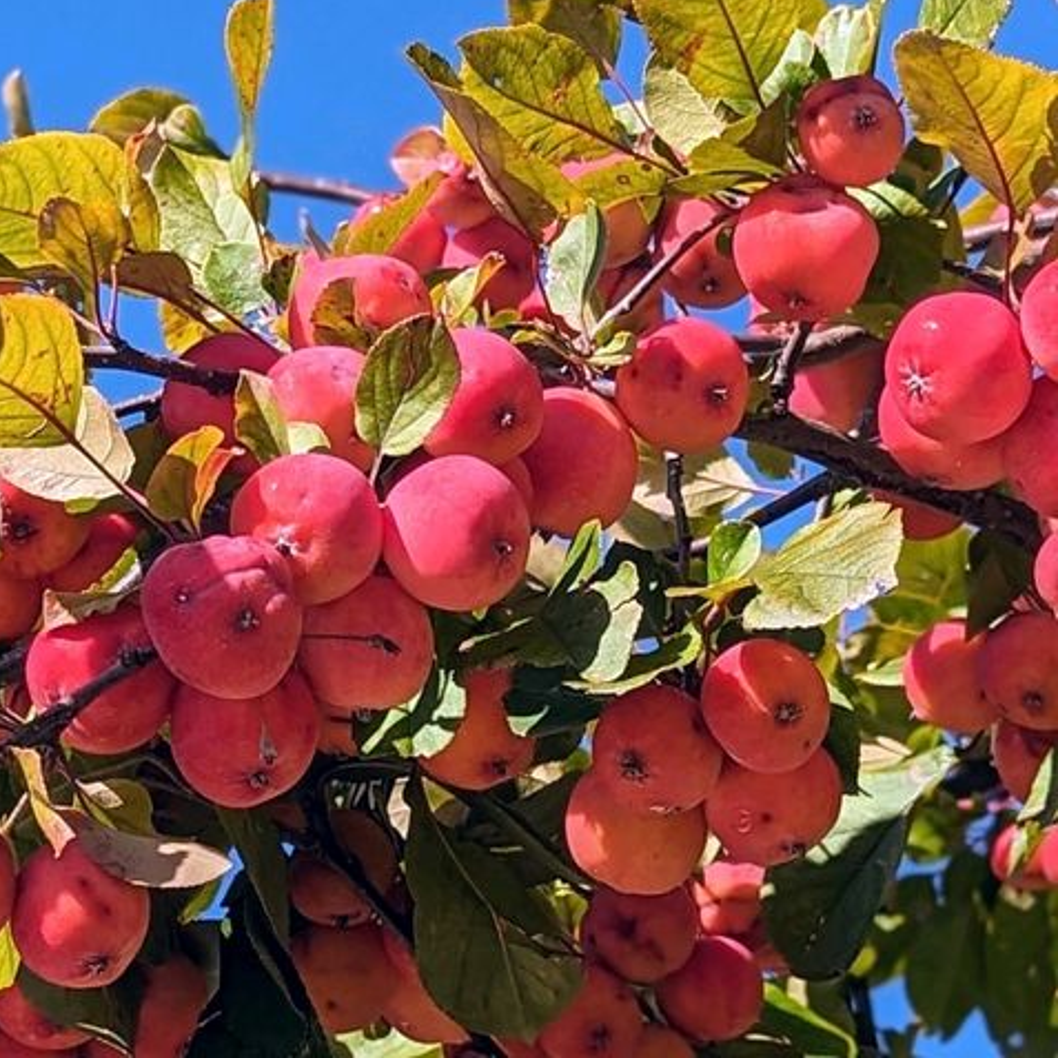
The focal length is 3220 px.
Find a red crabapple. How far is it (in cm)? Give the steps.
Location: (222, 615)
Endpoints: (174, 548), (276, 684)
Apparent size = √((276 - 174)² + (684 - 548)²) = 170 px
Actual size ≈ 3.1 cm
Distance = focal length · actual size / apparent size = 3220 · 3.1 / 170 = 58.7 cm
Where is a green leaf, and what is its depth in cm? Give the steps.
Location: (475, 941)
Endpoints: (409, 786), (533, 1034)
Apparent size = √((533 - 409)² + (1034 - 786)²) = 277 px
Actual size ≈ 6.0 cm
Distance = focal length · actual size / apparent size = 3220 · 6.0 / 277 = 69.7 cm
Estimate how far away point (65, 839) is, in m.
0.59
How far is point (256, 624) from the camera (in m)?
0.58
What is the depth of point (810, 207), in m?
0.67
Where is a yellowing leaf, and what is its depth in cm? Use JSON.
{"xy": [5, 198], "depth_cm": 68.6}
